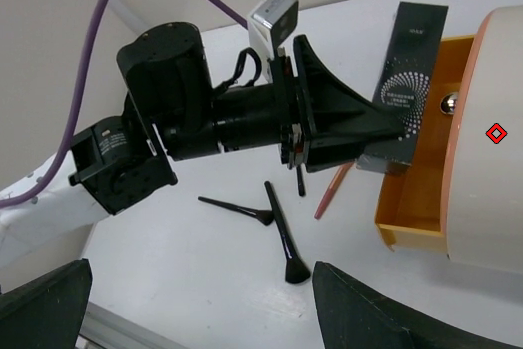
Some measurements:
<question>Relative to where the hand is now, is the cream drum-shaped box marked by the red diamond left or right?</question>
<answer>Right</answer>
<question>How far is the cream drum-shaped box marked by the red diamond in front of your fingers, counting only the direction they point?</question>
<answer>14 cm</answer>
